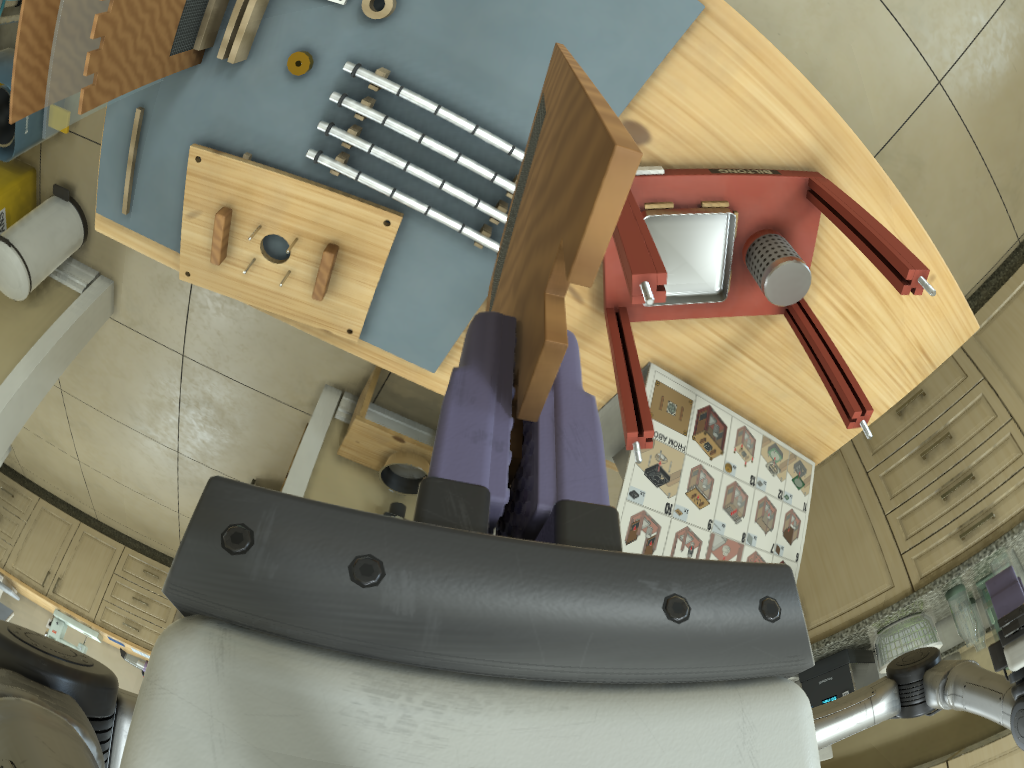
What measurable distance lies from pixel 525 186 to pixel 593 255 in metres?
0.127

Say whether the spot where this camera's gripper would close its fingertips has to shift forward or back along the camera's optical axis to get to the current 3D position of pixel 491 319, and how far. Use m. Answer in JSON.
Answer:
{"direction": "back", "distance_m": 0.018}

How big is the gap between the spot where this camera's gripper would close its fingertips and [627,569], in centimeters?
7.2

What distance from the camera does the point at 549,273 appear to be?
8.8 centimetres

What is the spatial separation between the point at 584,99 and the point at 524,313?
48 mm

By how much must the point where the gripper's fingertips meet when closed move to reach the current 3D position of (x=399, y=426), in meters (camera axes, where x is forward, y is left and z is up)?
(1.777, 0.435, -0.167)

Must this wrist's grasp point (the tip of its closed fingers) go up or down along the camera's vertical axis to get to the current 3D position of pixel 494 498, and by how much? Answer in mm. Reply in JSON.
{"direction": "down", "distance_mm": 21}

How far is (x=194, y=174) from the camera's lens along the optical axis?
44.8cm

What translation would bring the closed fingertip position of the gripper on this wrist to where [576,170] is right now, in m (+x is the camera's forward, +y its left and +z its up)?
(-0.051, -0.012, 0.034)

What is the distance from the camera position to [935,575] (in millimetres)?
1152

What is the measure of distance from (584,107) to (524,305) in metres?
0.046

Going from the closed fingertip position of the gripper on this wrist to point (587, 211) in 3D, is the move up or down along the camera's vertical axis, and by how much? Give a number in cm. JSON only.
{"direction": "up", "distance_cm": 2.1}

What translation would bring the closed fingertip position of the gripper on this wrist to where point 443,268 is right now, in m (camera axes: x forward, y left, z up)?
(0.423, 0.077, 0.128)

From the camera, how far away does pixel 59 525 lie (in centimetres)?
273.9

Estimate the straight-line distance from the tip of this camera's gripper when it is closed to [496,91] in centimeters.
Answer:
39.5

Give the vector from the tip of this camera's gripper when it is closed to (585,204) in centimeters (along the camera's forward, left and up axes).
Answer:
(-6.3, -1.1, 2.3)

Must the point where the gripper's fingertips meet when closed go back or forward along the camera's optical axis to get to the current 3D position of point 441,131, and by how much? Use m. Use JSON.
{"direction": "forward", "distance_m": 0.314}

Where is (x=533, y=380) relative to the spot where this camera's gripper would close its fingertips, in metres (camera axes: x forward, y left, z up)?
(-0.046, -0.004, -0.002)

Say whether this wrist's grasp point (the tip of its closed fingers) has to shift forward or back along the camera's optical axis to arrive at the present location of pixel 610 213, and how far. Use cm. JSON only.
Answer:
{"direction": "back", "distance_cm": 6.7}

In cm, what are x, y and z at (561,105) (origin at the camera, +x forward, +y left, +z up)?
(12.1, -1.3, 7.5)
